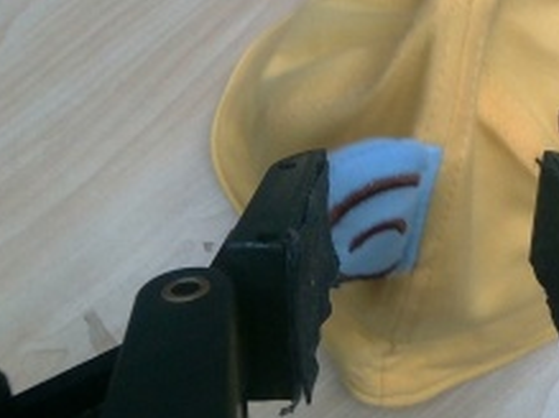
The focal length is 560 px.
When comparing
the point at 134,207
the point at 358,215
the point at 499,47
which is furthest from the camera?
the point at 134,207

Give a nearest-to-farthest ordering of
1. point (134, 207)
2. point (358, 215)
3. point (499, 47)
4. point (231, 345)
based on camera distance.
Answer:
point (231, 345) < point (358, 215) < point (499, 47) < point (134, 207)

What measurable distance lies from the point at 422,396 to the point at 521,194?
0.329ft

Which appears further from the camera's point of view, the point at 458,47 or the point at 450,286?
the point at 450,286

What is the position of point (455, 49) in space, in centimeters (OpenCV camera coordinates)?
(4.6, -4.2, 13.8)

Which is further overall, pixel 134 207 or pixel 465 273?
pixel 134 207

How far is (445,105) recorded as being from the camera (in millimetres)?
138

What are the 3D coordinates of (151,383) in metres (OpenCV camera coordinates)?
(-0.012, 0.018, 0.061)

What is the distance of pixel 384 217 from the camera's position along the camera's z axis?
0.435 ft

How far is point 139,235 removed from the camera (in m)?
0.287

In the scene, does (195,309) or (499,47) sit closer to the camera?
(195,309)

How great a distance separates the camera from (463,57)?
0.455ft

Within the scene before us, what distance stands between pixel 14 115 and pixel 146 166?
0.272 feet

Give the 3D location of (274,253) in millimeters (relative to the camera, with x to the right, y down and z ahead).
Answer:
(0, 6, 77)

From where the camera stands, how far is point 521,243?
6.78 inches

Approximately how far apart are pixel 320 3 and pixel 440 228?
0.343 feet

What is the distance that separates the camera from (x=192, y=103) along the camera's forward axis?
11.74 inches

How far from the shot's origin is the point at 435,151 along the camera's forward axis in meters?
0.132

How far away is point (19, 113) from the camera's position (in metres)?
0.322

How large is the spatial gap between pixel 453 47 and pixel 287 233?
3.39 inches

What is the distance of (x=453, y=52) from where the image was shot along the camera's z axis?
137 millimetres

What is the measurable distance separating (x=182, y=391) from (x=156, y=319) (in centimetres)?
1.3

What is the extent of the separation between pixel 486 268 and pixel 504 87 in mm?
57
